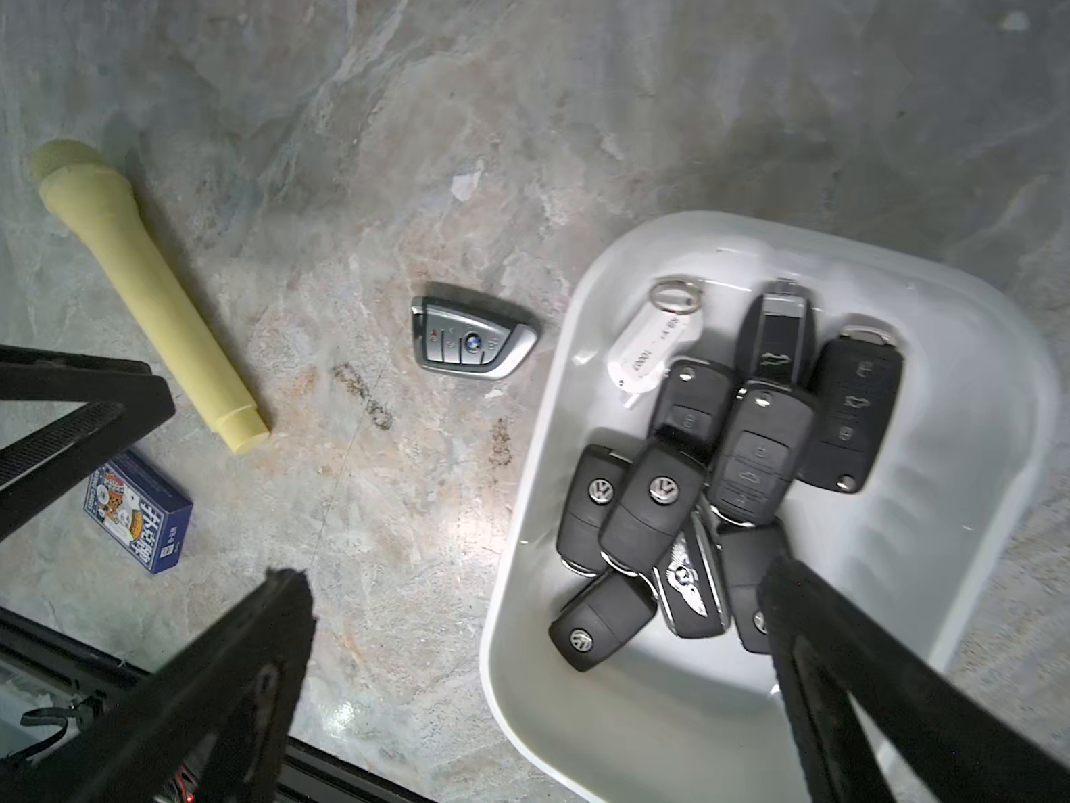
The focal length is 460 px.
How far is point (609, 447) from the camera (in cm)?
25.0
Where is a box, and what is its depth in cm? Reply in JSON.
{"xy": [133, 502], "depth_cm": 35.1}
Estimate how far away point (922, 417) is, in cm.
20.9
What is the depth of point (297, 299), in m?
0.310
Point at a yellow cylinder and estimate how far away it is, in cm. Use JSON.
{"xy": [84, 189], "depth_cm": 29.9}
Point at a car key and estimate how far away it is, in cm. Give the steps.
Location: (602, 618)
Edges: (562, 655), (642, 580)
Size in the image = √((642 − 562)² + (655 − 580)²) = 110 px
True size ≈ 6.3 cm
Distance = focal length × true size ÷ size in the image = 460 × 6.3 ÷ 110 = 26.3 cm
